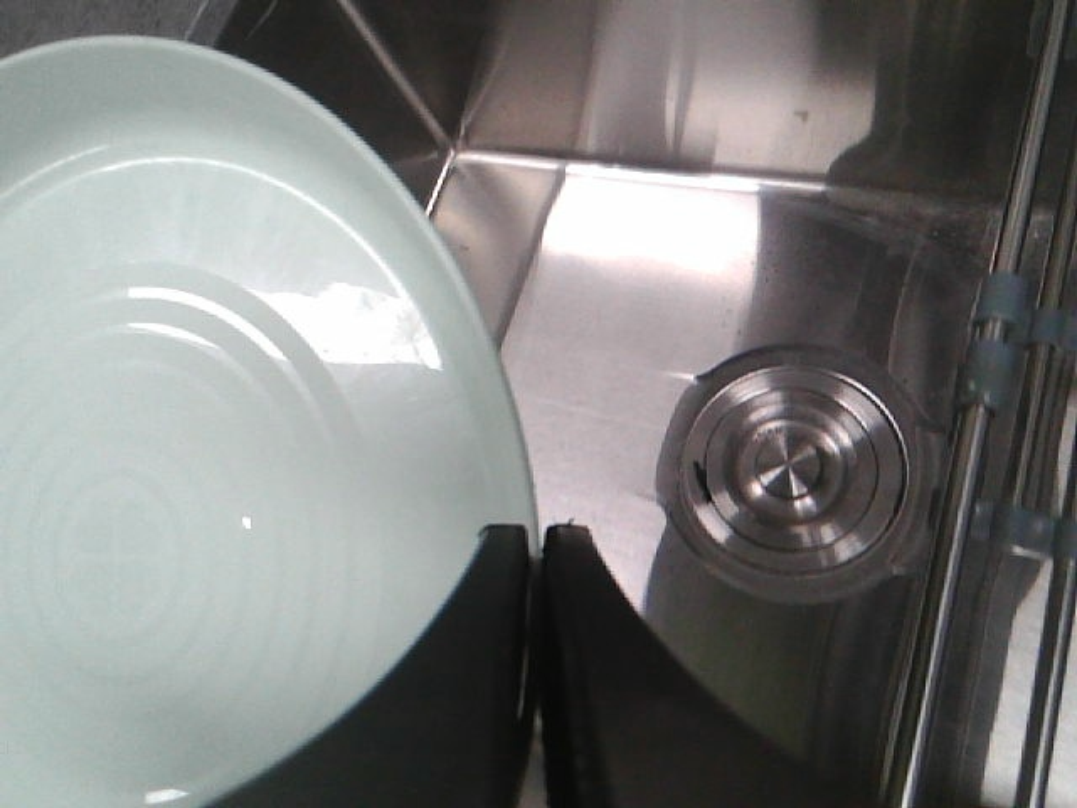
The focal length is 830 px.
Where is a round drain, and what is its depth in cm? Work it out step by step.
Pixel: (798, 475)
Endpoints: (801, 350), (801, 600)
Size in pixels = 600 − 350 = 250 px
True size ≈ 13.4 cm
Depth = focal length × true size / size in pixels = 830 × 13.4 / 250 = 44.5 cm
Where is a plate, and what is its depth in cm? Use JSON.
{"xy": [263, 446], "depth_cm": 16.2}
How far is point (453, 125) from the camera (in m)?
0.553
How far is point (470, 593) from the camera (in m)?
0.095
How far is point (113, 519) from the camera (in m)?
0.169
